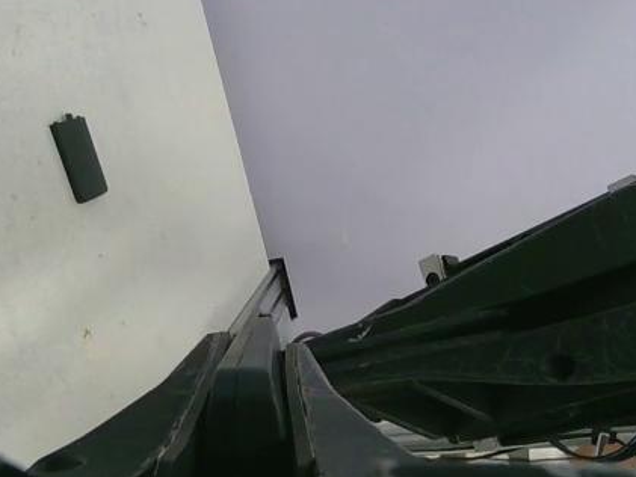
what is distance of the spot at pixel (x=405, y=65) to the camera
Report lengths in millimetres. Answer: Approximately 734 millimeters.
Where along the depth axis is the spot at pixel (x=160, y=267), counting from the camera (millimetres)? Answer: About 506 millimeters from the camera.
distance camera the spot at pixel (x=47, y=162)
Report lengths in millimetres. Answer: It's roughly 379 millimeters from the lens.
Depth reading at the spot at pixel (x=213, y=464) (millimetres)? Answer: Somewhere near 71 millimeters.
